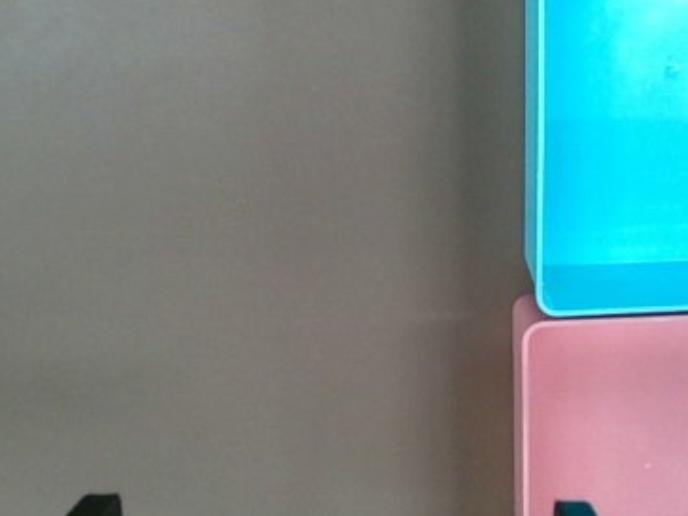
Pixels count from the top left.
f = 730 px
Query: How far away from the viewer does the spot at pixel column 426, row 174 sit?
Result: 56.2 cm
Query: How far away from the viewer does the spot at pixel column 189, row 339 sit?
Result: 60.3 cm
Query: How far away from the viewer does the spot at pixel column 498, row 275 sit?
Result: 57.5 cm
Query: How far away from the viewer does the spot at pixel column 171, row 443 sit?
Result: 62.4 cm
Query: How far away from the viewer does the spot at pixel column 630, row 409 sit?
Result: 59.3 cm
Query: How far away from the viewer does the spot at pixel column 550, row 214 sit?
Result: 56.6 cm
